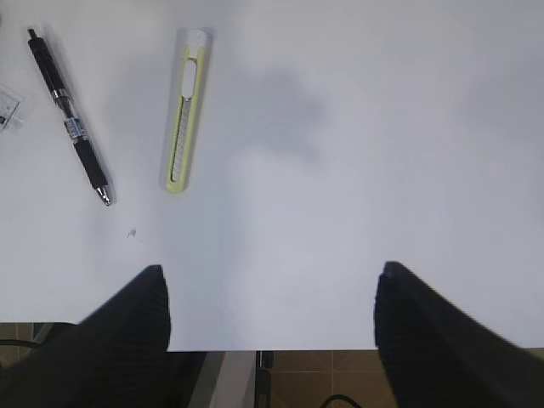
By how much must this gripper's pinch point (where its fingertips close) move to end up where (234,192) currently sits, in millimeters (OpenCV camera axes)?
(-31, -22, 213)

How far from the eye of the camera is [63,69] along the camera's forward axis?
331 mm

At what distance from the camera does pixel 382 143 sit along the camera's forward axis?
0.331 m

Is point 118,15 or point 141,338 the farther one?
point 118,15

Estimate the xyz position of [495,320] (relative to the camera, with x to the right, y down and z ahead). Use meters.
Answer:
(0.178, 0.106, 0.337)

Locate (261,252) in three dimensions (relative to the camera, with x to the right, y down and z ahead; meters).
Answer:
(-0.010, 0.052, 0.336)

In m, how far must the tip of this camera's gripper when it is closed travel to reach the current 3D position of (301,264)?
0.219

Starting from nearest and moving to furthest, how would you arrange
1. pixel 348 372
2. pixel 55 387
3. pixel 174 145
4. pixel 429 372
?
pixel 55 387 → pixel 429 372 → pixel 174 145 → pixel 348 372

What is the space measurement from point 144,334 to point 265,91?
25.8cm

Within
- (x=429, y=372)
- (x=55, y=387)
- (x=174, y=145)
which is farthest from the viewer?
(x=174, y=145)

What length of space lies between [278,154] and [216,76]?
78 mm

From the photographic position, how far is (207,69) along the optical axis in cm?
33.0

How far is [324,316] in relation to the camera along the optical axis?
338 millimetres

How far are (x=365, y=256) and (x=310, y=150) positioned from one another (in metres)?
0.096

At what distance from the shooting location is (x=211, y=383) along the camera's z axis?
812mm

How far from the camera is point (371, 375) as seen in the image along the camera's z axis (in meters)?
1.138

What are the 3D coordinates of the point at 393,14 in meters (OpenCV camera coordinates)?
(0.093, -0.136, 0.327)

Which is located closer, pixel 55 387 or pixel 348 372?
pixel 55 387

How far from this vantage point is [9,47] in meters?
0.331

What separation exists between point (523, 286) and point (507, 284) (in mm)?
12

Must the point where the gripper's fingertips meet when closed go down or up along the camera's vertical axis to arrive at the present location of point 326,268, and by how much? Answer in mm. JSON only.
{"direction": "down", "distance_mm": 39}

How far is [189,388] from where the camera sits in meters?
0.762

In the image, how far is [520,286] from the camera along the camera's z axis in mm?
336

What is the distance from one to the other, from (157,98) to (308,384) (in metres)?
1.029

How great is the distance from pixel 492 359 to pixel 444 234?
281 mm

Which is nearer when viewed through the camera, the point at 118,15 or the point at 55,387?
the point at 55,387

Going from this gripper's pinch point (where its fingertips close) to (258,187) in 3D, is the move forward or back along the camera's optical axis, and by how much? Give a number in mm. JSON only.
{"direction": "forward", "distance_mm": 212}
